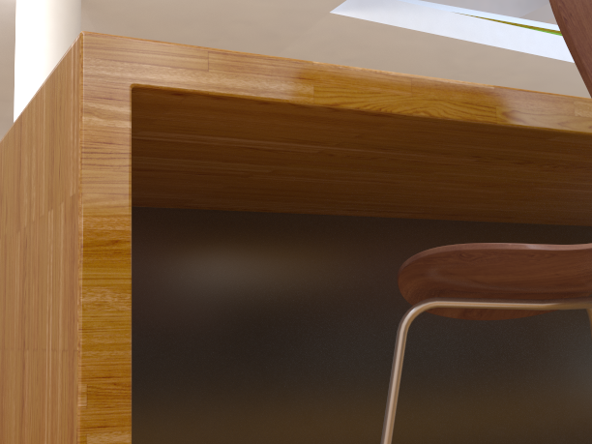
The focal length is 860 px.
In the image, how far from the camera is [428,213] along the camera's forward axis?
1.75 metres

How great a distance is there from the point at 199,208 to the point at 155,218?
0.09 meters

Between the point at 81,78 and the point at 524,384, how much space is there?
1.41m

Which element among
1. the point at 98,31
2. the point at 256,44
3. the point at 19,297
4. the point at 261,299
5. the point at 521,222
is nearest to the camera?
the point at 19,297

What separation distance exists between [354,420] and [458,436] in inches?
10.0

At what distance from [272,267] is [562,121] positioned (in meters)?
0.74

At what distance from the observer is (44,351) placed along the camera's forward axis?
88 cm

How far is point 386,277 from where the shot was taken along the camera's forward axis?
178 centimetres

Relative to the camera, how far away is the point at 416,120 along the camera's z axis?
975mm

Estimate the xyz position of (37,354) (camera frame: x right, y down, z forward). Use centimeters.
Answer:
(-28, 14, 91)

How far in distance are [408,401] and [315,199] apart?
507mm

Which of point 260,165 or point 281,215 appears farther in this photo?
point 281,215

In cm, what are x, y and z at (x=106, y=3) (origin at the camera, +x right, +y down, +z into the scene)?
(-134, -155, 602)

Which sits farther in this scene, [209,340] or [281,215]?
[281,215]

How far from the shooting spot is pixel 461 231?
74.2 inches

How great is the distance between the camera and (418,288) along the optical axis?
3.26ft

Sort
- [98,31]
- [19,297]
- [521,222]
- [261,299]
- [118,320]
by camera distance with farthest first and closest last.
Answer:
[98,31]
[521,222]
[261,299]
[19,297]
[118,320]

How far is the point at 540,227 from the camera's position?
1990 mm

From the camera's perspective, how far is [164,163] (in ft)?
3.86

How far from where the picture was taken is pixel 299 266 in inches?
66.4

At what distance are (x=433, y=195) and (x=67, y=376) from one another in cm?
89

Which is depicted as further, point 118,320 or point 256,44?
point 256,44

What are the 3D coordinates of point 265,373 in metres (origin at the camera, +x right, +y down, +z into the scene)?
(-0.06, 0.29, 1.62)
